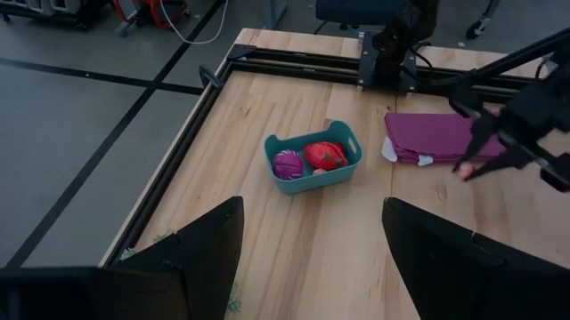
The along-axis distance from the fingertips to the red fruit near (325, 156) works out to 36.5 centimetres.
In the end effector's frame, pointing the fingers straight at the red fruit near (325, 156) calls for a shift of 5.3 centimetres to the right and 10.0 centimetres down.
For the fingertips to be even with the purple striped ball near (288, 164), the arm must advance 35.3 centimetres.
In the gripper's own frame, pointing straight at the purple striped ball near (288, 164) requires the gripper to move down.
